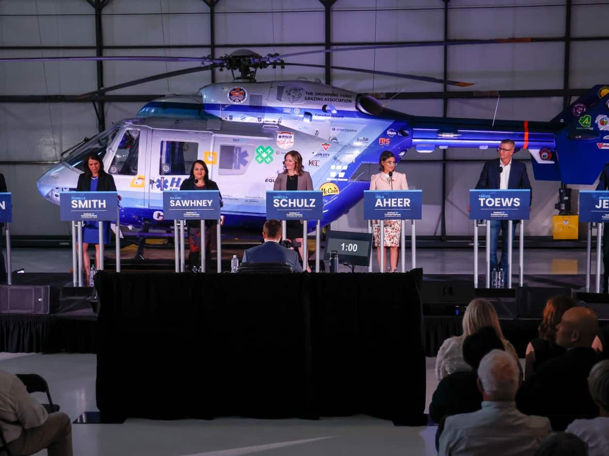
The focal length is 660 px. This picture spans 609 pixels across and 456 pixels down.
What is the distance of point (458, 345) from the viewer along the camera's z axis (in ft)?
13.3

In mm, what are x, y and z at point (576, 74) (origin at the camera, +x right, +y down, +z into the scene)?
(6610, -3729, 16141)

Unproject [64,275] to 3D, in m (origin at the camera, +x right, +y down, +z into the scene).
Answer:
(-3.50, 0.69, 9.68)

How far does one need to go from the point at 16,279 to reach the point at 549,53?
13.1 m

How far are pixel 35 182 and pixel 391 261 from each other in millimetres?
11246

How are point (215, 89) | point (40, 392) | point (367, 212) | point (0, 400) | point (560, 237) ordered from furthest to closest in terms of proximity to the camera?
point (560, 237) → point (215, 89) → point (367, 212) → point (40, 392) → point (0, 400)

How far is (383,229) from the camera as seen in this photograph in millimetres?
7762

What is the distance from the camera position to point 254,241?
12.2 meters

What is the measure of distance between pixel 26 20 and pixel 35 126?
2674mm

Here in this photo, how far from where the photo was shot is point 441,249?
1575 cm

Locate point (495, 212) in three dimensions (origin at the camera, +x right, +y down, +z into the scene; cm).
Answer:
(218, -18, 759)

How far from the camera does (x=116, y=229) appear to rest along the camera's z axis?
25.5ft

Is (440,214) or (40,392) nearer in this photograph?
(40,392)

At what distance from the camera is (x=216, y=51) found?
16484 mm

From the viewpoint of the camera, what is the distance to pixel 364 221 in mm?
16812

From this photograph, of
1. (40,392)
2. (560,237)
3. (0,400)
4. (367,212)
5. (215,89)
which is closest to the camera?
(0,400)

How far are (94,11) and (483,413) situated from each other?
53.3 ft

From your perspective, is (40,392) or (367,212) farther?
(367,212)

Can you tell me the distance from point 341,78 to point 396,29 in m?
1.79

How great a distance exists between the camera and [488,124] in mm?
11242

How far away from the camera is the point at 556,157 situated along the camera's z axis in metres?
11.5

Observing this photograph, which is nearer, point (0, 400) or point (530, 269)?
point (0, 400)

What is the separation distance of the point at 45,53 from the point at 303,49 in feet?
21.5
